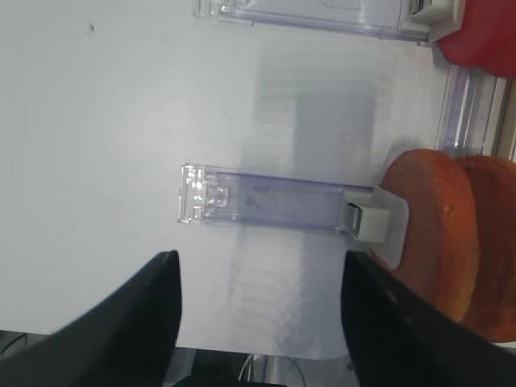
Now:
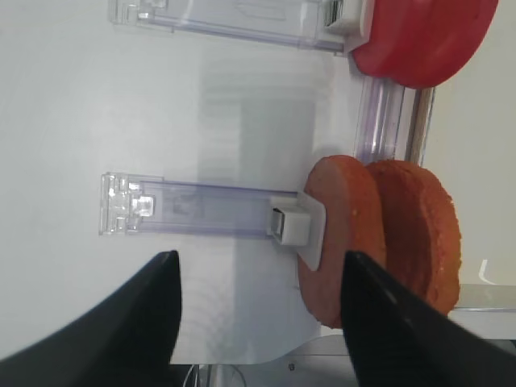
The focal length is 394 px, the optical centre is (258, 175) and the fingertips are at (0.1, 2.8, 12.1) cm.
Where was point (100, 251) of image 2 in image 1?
[177, 238]
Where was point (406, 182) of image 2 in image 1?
[500, 179]
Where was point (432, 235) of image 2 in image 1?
out of view
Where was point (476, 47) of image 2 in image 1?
out of view
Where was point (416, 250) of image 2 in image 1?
[511, 252]
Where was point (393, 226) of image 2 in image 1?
[484, 225]
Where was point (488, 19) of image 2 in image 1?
out of view
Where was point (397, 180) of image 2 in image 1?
[488, 176]
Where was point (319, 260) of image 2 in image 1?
[400, 258]
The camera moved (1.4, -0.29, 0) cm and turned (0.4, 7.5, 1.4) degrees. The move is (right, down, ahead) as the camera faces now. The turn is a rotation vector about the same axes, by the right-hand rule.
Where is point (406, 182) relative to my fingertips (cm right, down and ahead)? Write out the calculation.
Match in image 1: (500, 179)
Lens distortion: small
With the camera's turn undone = (500, 179) rotated by (-0.4, -7.5, -1.4) degrees = (434, 176)
Disparity in x = 434 − 406 = 28 px
Pixels from centre = 434 − 258 = 176 px
Depth = (focal length × move right − pixels from centre × move ahead) ÷ disparity = (394 × 1.4 − 176 × 0) ÷ 28 = (551.6 − 0) ÷ 28 = 551.6 ÷ 28 = 19.7 cm
Right of the camera = (x − centre x) × depth ÷ focal length = (406 − 258) × 19.7 ÷ 394 = 7.4 cm
Down from the camera = (y − centre y) × depth ÷ focal length = (182 − 175) × 19.7 ÷ 394 = 0.4 cm
Offset = (right, down, depth) − fingertips = (7.4, 0.4, 19.7) − (0.1, 2.8, 12.1) = (7.3, -2.4, 7.6) cm
Between the fingers? no
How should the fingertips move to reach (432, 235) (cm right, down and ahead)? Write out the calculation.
Match in image 1: out of view, so can't triangulate
Estimated depth ≈ 18.6 cm
Right of the camera = (x − centre x) × depth ÷ focal length = (432 − 258) × 18.6 ÷ 394 = 8.2 cm
Down from the camera = (y − centre y) × depth ÷ focal length = (235 − 175) × 18.6 ÷ 394 = 2.8 cm
Offset = (right, down, depth) − fingertips = (8.2, 2.8, 18.6) − (0.1, 2.8, 12.1) = (8.1, 0.0, 6.5) cm
Between the fingers? no
